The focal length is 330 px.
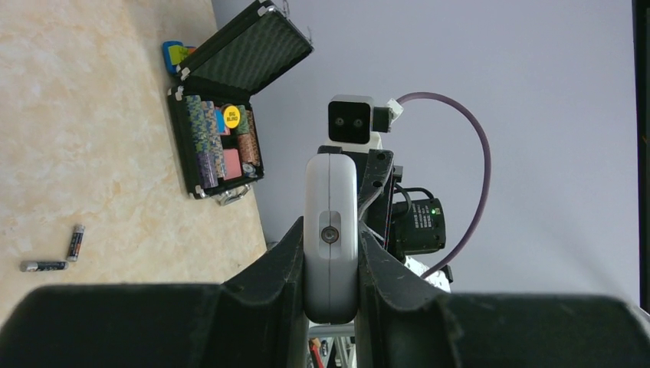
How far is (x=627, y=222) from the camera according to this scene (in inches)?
31.37

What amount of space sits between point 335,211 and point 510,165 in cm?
84.6

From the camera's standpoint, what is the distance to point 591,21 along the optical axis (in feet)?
2.391

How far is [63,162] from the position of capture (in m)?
0.395

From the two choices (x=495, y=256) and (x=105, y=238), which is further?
(x=495, y=256)

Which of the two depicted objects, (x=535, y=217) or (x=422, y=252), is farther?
(x=535, y=217)

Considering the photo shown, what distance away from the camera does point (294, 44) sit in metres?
0.714

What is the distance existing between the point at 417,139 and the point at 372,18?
0.317m

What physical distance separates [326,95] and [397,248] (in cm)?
59.6

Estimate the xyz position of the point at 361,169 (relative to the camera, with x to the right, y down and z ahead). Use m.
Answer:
(0.026, -0.012, 0.282)

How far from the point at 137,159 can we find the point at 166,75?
0.187 meters

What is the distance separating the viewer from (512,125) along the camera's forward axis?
2.624ft

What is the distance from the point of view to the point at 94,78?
1.485 feet

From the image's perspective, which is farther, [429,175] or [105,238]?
[429,175]

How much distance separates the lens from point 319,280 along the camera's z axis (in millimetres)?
97

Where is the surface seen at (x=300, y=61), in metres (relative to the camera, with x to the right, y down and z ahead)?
(-0.078, -0.317, 0.856)

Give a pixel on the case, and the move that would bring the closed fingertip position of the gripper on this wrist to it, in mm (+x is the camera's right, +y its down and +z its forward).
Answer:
(218, 146), offset (-223, -95, 514)

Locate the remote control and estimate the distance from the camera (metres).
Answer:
[331, 184], 0.103 metres

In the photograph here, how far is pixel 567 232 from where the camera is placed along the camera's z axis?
2.711ft
